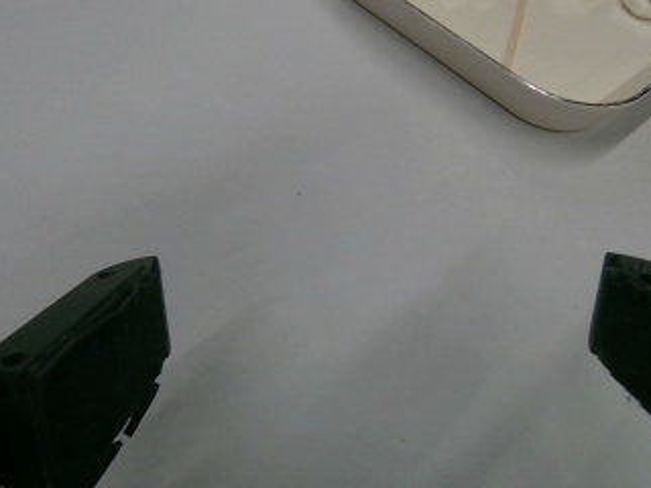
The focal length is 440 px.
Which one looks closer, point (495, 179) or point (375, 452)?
point (375, 452)

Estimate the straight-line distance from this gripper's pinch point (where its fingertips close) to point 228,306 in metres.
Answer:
0.04

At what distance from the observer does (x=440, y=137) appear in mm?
159

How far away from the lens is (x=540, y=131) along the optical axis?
164 mm

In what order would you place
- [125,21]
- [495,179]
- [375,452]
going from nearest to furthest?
[375,452]
[495,179]
[125,21]

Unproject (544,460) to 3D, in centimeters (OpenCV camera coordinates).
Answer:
(5.2, 5.2, 10.3)

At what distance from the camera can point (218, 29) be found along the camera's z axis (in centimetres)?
18.3

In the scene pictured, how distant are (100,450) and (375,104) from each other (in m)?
0.14

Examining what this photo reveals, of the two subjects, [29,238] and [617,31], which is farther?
[617,31]

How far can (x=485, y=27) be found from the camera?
0.19 meters

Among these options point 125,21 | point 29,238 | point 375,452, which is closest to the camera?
point 375,452

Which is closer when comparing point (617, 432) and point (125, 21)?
point (617, 432)

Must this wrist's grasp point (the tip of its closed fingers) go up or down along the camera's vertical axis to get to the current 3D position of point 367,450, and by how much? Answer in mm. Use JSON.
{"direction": "down", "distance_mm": 42}

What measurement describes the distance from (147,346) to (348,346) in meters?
0.05

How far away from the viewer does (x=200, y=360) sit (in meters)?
0.11

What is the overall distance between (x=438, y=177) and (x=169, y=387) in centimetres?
10.4

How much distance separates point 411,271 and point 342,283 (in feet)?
0.07

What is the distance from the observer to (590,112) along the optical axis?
0.15 meters

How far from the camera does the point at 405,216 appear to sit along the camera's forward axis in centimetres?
13.9

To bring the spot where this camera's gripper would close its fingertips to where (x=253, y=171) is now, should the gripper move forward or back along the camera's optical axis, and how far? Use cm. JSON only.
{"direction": "forward", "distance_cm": 3.2}

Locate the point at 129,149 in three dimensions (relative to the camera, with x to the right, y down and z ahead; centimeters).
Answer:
(-6.5, -3.1, 14.6)

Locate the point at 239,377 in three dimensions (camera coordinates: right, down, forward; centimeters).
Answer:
(-2.1, 3.3, 10.9)

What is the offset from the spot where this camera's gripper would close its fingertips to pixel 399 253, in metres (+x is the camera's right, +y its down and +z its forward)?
(0.010, -0.004, 0.019)

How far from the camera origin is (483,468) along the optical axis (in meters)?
0.10

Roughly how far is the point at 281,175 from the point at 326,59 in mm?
63

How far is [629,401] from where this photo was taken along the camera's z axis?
112 mm

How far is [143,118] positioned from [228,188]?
0.144 feet
